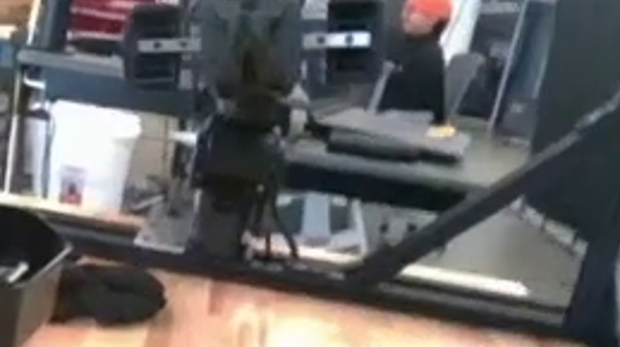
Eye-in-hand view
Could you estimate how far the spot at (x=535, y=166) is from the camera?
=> 0.773 meters
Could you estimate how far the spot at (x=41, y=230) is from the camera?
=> 0.401 meters
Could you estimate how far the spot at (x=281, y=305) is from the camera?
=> 0.727 meters
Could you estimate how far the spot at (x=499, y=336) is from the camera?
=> 0.768 meters
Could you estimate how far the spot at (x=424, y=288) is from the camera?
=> 0.815 meters
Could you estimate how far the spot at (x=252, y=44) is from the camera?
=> 0.542 meters
